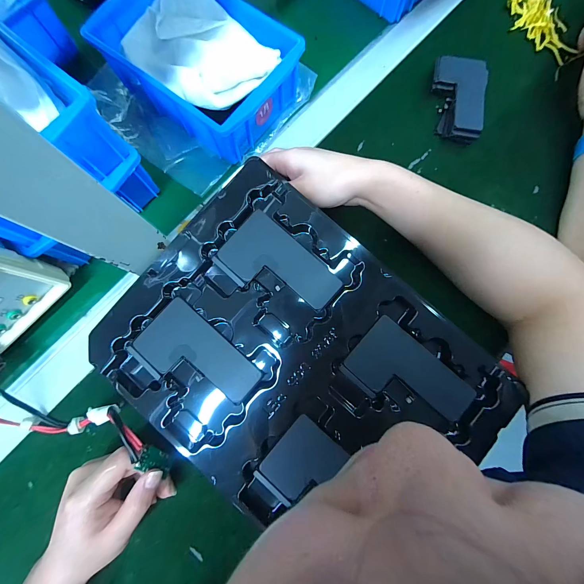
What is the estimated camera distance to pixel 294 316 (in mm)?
226

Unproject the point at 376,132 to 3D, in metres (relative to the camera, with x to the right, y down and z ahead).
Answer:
(0.102, -0.192, 0.331)

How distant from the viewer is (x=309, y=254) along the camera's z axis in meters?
0.228

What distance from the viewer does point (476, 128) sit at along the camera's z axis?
307mm

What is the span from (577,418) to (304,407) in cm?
18.3

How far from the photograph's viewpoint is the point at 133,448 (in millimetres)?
212

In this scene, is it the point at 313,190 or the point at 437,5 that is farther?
the point at 437,5

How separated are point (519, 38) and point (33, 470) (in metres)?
0.736

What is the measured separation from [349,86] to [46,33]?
35.5 cm

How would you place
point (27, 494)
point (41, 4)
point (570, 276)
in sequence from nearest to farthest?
point (570, 276) → point (27, 494) → point (41, 4)

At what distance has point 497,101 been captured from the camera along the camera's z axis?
339 mm

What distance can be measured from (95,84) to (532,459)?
1.863ft

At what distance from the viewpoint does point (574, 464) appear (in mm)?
183

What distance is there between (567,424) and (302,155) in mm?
288

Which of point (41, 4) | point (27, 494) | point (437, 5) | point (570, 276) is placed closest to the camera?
point (570, 276)

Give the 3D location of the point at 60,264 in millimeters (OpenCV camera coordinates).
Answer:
(-238, -28, 281)

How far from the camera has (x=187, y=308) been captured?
0.223 m

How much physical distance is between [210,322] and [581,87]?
440 millimetres

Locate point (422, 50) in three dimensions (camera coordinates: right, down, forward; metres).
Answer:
(0.165, -0.304, 0.345)

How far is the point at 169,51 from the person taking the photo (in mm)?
306

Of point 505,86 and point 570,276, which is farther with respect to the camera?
point 505,86

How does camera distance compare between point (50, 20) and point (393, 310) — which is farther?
point (50, 20)

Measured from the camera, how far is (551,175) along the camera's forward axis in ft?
1.013
